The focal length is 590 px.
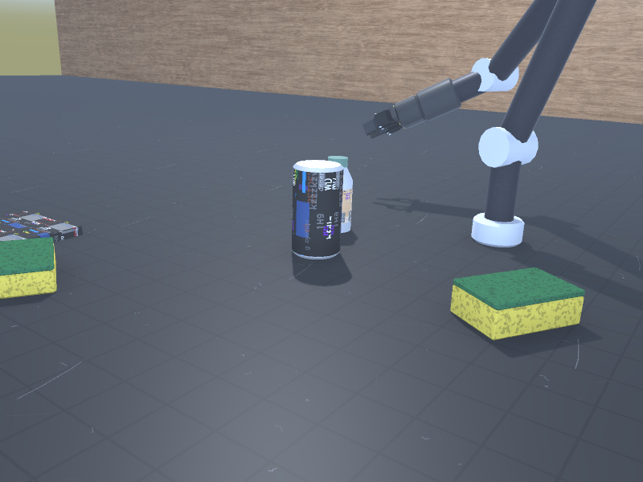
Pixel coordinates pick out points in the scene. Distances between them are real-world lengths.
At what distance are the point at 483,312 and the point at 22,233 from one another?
614mm

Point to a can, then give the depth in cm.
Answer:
(317, 209), 74.8 cm

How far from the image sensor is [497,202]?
843 mm

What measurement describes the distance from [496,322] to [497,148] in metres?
0.338

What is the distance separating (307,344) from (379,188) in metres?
0.695

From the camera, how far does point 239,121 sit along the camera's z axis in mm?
2247

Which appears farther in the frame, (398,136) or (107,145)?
(398,136)

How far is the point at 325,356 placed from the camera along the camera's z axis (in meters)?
0.527

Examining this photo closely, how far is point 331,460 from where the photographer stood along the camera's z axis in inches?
15.44

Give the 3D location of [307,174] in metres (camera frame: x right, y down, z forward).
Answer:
(-0.018, -0.083, 0.737)

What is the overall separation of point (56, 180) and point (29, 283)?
0.613 m

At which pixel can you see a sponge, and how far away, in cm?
(516, 302), 56.2 cm

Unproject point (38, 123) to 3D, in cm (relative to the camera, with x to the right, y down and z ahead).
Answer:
(-97.1, -40.5, 201.4)

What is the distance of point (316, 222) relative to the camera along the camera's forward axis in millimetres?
753

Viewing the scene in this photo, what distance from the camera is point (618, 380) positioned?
0.503 meters

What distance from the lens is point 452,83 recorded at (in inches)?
40.68

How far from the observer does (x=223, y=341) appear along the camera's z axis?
547 millimetres

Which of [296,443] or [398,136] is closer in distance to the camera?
[296,443]

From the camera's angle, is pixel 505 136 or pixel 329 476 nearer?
pixel 329 476
